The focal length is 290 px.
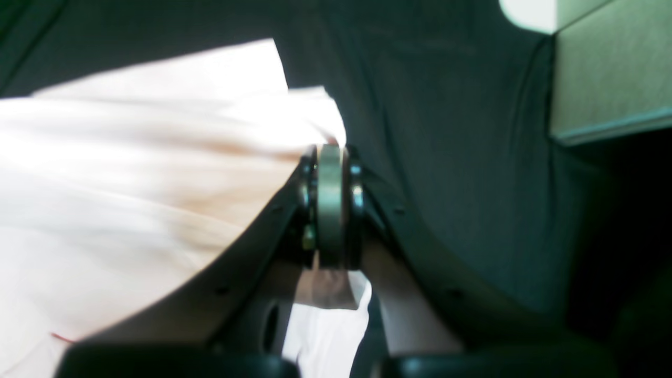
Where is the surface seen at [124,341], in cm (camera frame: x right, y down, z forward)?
(-3.4, 2.4, 4.5)

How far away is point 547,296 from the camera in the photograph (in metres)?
0.263

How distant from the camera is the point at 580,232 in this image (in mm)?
274

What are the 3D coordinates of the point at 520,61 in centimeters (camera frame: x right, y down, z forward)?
(17.4, -12.2, 27.2)

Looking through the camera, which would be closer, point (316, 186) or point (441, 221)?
point (316, 186)

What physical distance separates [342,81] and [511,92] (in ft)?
0.532

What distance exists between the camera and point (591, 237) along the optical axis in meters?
0.276

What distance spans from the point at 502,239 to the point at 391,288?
227mm

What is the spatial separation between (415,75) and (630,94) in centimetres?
16.5

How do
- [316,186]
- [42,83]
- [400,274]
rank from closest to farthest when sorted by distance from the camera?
[400,274] < [316,186] < [42,83]

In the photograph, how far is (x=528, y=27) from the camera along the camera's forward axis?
27.6 cm

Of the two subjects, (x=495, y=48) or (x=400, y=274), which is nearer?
(x=400, y=274)

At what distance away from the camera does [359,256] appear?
9.9 centimetres

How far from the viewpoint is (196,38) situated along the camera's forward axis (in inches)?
8.65

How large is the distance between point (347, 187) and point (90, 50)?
0.235 meters

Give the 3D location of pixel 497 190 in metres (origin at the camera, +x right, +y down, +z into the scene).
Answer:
(0.145, 0.001, 0.260)

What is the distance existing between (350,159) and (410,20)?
0.211 metres

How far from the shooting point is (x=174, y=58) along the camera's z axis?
216 millimetres

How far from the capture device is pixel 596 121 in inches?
9.39

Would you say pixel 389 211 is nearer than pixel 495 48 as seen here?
Yes

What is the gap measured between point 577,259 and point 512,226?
7.8 cm

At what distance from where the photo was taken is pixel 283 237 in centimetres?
7.5

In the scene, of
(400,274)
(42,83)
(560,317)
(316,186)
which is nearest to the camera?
(400,274)
